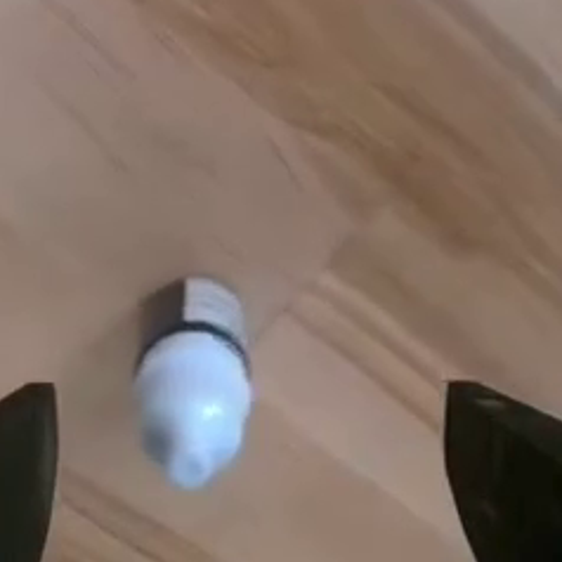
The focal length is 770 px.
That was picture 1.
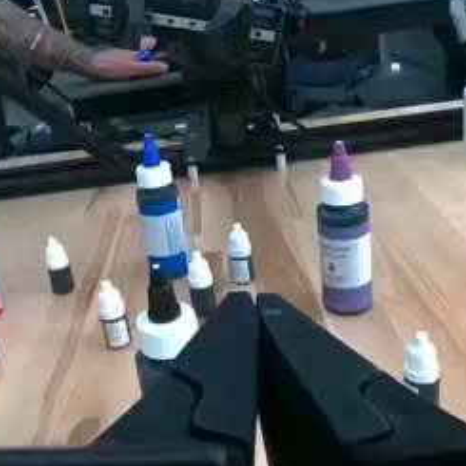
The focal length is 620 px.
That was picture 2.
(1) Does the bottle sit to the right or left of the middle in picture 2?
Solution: right
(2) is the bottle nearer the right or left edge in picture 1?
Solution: left
